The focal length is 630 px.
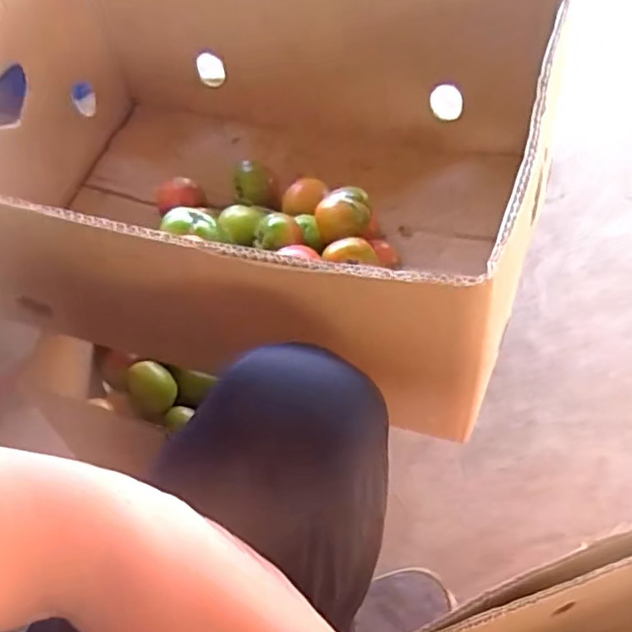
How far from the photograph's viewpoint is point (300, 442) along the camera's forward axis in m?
0.336

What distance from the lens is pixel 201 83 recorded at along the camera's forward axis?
0.788m

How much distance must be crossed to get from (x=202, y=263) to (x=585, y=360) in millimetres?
601

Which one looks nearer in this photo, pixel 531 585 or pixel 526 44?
pixel 531 585

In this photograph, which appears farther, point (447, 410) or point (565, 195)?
point (565, 195)

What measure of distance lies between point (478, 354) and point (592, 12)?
0.748 meters

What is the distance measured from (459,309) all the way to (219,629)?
0.219 meters

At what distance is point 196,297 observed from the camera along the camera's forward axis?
45.6cm

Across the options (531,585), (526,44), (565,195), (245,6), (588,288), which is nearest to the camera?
(531,585)

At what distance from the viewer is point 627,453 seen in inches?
28.50

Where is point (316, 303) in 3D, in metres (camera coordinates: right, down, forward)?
(0.001, -0.005, 0.402)

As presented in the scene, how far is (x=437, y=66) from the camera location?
2.208ft

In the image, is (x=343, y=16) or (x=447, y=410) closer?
(x=447, y=410)

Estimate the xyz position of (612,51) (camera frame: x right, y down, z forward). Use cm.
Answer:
(43.7, -37.8, 99.4)

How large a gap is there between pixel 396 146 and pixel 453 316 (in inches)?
15.39

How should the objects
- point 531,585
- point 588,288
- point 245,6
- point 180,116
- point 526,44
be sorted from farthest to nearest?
point 588,288
point 180,116
point 245,6
point 526,44
point 531,585

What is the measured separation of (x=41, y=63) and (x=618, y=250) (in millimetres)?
780

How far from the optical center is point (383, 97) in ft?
2.388

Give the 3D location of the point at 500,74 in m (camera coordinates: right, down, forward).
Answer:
(0.179, -0.224, 0.650)

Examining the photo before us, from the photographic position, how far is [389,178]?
0.723 metres

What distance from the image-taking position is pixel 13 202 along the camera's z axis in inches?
17.25

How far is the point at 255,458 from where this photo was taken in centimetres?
33.6

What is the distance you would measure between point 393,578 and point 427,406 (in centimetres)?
26.9
